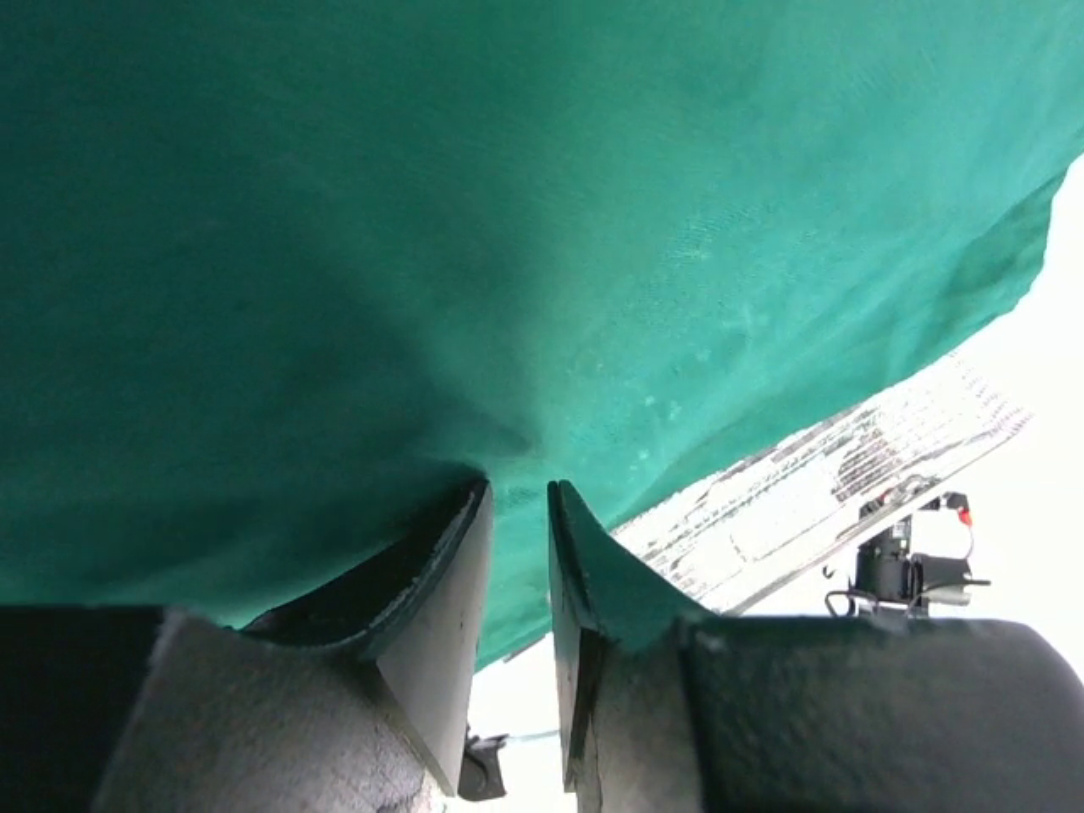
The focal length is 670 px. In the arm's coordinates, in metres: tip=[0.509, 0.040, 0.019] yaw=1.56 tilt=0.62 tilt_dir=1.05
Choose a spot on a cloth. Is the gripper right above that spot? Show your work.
Cloth: pixel (508, 204)
Going straight down, the gripper lands at: (513, 486)
Offset right in the picture ≈ 0.011 m
Offset up in the picture ≈ 0.074 m
Picture right, in the arm's axes = (cos(yaw), sin(yaw)) = (cos(1.56), sin(1.56)) = (0.011, 1.000)
Picture up, in the arm's axes = (-sin(yaw), cos(yaw)) = (-1.000, 0.011)
Move = offset right * picture right + offset up * picture up = 0.011 * (0.011, 1.000) + 0.074 * (-1.000, 0.011) = (-0.074, 0.012) m
Goal = tip + move = (0.509, 0.040) + (-0.074, 0.012) = (0.435, 0.052) m
Length of the move = sqrt((-0.074)^2 + 0.012^2) = 0.075 m
Lined up (within 0.02 m)? 0.075 >= 0.02, so no
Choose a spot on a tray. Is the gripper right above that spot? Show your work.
Tray: pixel (847, 454)
Going straight down, the gripper lands at: (513, 486)
Offset right in the picture ≈ 0.162 m
Offset up in the picture ≈ -0.154 m, after correcting for the viewing angle (in raw pixels, the point is above the landing spot)
Picture right, in the arm's axes = (cos(yaw), sin(yaw)) = (cos(1.56), sin(1.56)) = (0.011, 1.000)
Picture up, in the arm's axes = (-sin(yaw), cos(yaw)) = (-1.000, 0.011)
Move = offset right * picture right + offset up * picture up = 0.162 * (0.011, 1.000) + (-0.154) * (-1.000, 0.011) = (0.156, 0.160) m
Goal = tip + move = (0.509, 0.040) + (0.156, 0.160) = (0.665, 0.200) m
Length of the move = sqrt(0.156^2 + 0.160^2) = 0.223 m
Lined up (within 0.02 m)? 0.223 >= 0.02, so no
